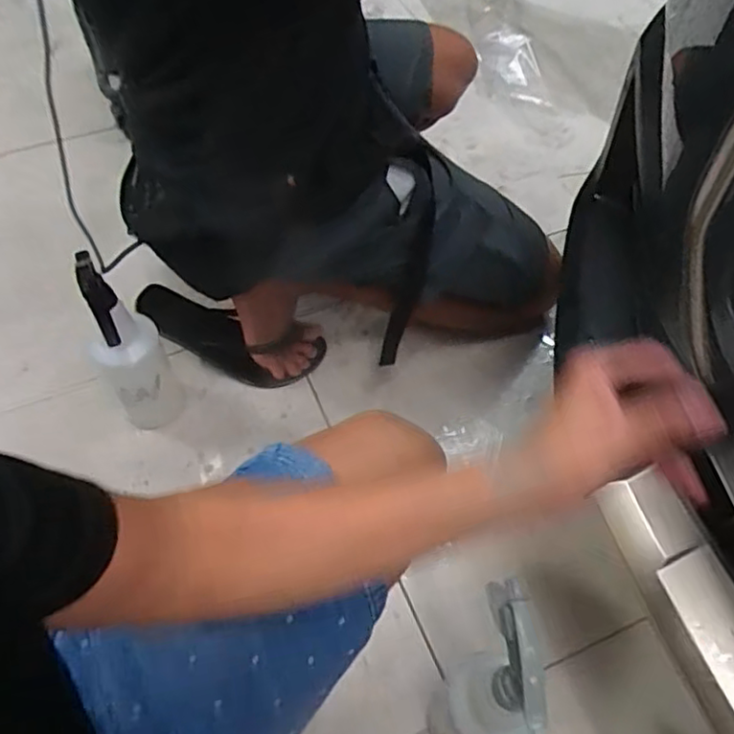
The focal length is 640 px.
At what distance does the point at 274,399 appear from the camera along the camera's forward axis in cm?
95.4

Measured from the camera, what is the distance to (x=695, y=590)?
482mm

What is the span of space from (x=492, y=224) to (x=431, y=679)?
54.7 cm

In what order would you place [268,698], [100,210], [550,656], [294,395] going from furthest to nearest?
[100,210], [294,395], [550,656], [268,698]

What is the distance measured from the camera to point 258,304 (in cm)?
86.4

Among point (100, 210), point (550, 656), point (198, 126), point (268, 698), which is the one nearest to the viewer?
point (268, 698)

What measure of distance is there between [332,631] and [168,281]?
2.210 feet

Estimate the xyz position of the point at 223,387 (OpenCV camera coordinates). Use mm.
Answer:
(-216, 31, 959)

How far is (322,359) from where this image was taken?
978 mm

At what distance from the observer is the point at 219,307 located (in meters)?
1.03

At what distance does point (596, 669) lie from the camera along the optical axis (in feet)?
2.46

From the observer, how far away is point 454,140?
133.8 cm

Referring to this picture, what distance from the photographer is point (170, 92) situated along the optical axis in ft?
2.19

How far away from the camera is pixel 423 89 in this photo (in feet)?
3.30

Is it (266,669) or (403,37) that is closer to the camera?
(266,669)

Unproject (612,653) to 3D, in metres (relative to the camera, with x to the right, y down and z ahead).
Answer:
(0.289, 0.337, 0.750)

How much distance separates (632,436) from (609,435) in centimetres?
1.2

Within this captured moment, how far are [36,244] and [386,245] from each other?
2.680ft

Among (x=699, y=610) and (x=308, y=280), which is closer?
(x=699, y=610)

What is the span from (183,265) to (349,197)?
0.22 meters

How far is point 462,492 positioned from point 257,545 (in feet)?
0.41

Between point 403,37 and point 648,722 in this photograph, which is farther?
point 403,37

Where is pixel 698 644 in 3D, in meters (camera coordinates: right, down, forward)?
(0.242, 0.203, 0.465)
